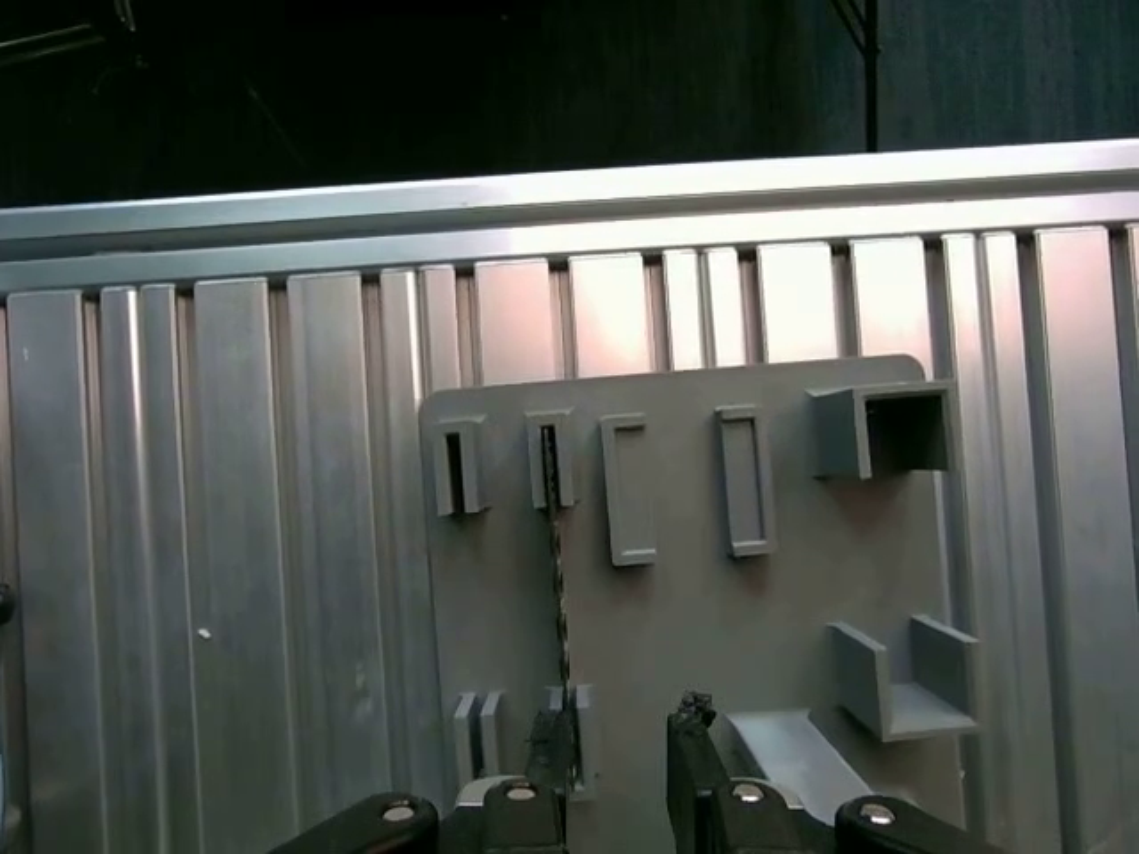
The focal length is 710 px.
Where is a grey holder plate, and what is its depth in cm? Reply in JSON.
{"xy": [714, 559], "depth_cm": 28.6}
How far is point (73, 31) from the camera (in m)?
1.139
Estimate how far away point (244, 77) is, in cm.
113.3
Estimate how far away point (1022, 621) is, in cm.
29.2
